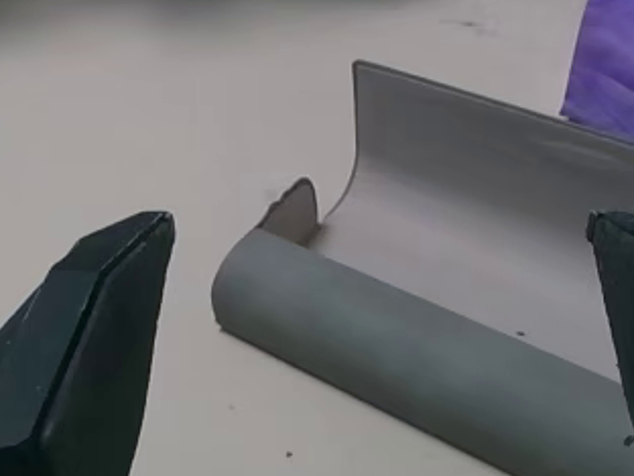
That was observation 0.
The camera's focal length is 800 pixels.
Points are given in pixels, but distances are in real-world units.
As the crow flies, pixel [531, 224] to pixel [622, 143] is 0.045m.
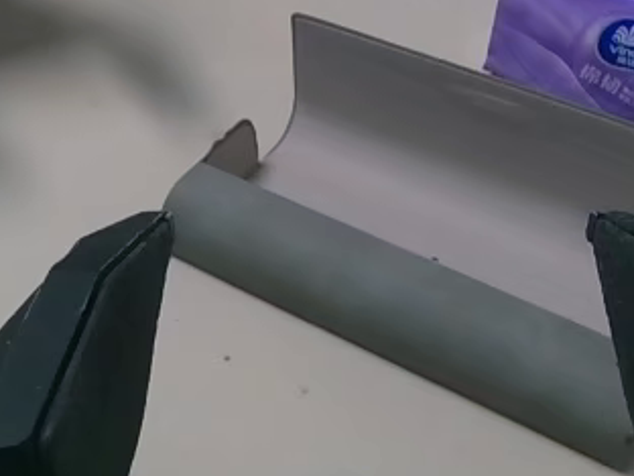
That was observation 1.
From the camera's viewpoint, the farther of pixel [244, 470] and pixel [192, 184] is pixel [192, 184].
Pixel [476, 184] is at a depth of 0.293m.
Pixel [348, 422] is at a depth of 0.224m.
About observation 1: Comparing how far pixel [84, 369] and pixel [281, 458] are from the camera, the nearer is pixel [84, 369].
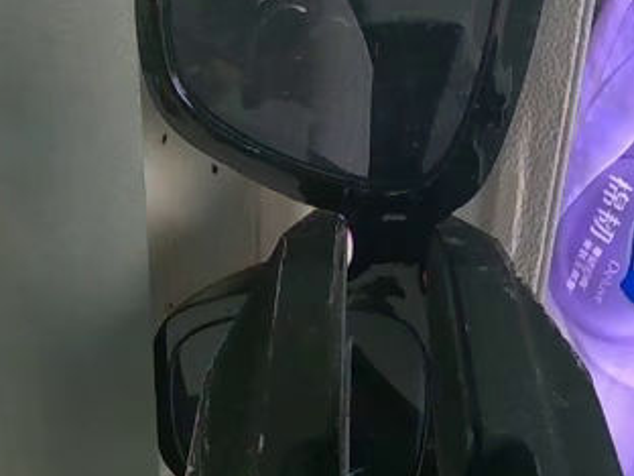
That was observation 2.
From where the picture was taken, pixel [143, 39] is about 0.109m away.
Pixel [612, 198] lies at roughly 0.204m from the camera.
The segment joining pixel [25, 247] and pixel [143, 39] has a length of 0.037m.
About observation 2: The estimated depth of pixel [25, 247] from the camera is 0.120m.
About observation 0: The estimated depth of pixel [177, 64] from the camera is 0.359m.
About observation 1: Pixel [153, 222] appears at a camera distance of 0.116m.
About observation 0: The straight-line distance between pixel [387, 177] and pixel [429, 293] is 0.050m.
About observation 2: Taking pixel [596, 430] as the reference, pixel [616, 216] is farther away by 0.122m.
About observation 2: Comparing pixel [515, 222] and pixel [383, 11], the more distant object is pixel [515, 222].
